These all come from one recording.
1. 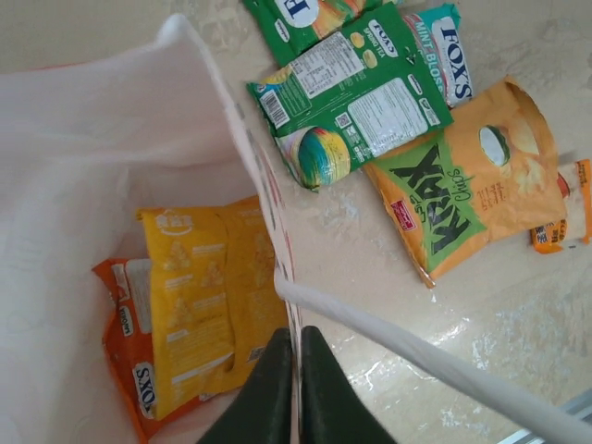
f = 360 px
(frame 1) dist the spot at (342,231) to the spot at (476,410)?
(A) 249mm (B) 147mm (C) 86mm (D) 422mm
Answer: A
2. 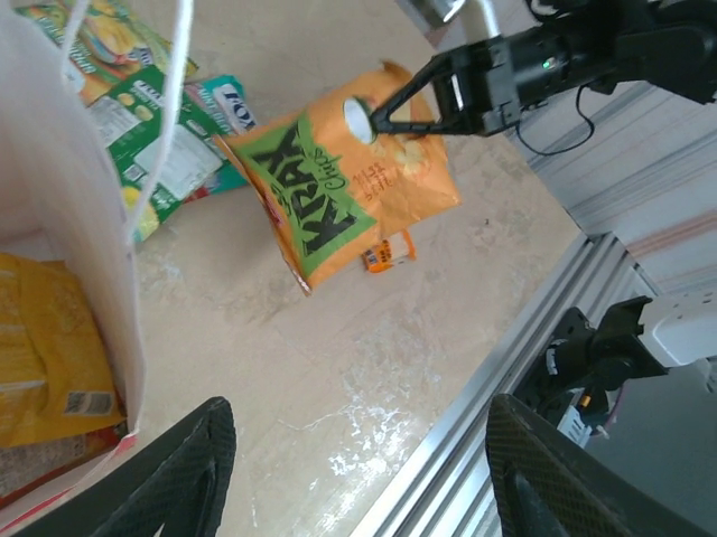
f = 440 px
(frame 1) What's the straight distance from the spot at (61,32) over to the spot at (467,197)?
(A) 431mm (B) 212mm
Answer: A
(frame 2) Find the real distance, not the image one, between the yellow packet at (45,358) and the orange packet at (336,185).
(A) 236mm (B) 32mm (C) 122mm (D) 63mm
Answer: A
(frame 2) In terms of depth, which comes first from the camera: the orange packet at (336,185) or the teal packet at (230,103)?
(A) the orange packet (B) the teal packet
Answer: A
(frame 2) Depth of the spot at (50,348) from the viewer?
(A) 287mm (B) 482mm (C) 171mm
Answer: A
